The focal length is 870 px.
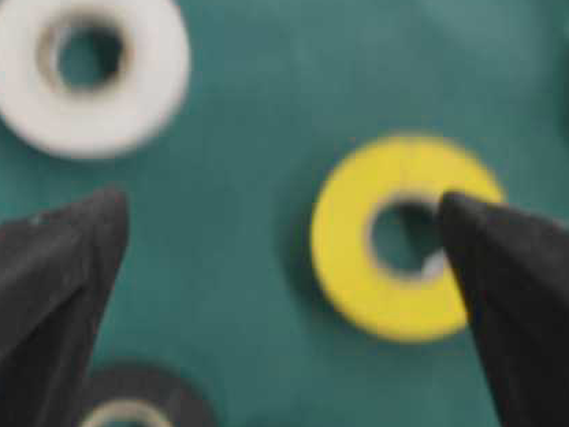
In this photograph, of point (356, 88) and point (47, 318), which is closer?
point (47, 318)

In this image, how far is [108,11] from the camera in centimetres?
33.0

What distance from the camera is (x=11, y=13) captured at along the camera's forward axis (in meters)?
0.329

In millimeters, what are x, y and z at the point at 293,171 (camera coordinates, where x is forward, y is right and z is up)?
(346, 4, 17)

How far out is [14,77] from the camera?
0.327 meters

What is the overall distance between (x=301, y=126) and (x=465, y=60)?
0.072m

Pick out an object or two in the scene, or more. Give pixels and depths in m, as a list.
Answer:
- yellow tape (408,237): 0.345 m

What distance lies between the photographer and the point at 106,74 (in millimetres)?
345

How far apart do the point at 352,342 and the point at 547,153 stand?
109 millimetres

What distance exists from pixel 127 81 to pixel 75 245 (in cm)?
20.5

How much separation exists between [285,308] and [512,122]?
0.118 metres

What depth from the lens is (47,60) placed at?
0.331m

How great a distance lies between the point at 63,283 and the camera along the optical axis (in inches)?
5.05

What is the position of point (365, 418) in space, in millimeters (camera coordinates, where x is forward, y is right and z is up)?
(342, 32, -79)

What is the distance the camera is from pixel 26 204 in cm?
34.2

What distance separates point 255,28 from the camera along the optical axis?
35.0cm

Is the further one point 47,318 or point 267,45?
point 267,45
